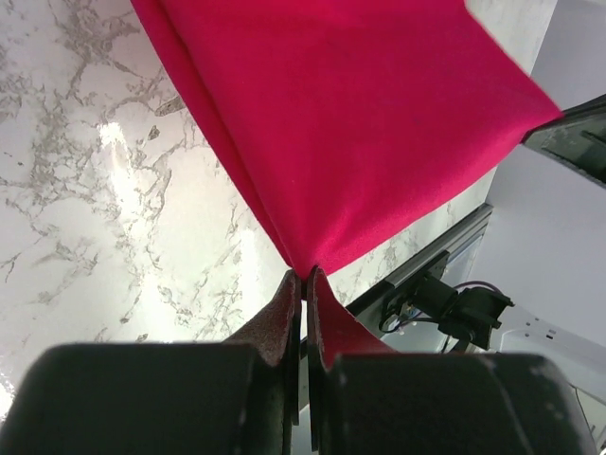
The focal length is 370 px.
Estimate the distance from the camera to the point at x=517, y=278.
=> Approximately 84.4cm.
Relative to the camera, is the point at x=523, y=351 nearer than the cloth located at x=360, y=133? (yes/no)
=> No.
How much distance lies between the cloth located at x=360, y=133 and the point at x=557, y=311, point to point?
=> Approximately 84.2cm.
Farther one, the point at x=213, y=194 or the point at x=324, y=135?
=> The point at x=213, y=194.
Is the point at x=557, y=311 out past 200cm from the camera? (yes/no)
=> No.
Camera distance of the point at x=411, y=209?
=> Approximately 17.9cm.
